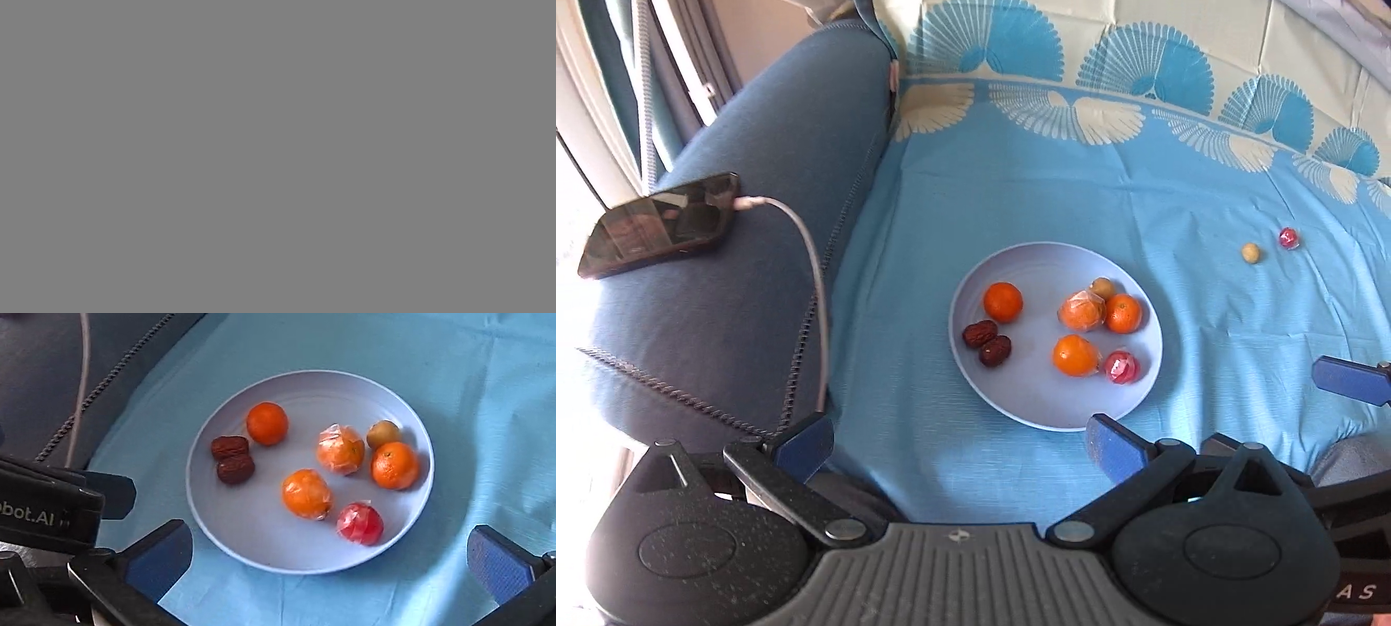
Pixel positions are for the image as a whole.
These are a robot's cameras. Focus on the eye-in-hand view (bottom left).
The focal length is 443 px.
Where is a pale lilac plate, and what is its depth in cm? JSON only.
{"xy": [275, 555], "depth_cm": 30.8}
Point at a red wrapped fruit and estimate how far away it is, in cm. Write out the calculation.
Position in the image: (360, 522)
Endpoints: (336, 523), (384, 523)
Size in pixels = 384 - 336 = 48 px
Actual size ≈ 3.3 cm
Depth = focal length × actual size / size in pixels = 443 × 3.3 / 48 = 30.5 cm
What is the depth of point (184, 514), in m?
0.339
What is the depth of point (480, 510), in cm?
31.8
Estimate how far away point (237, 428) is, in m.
0.382
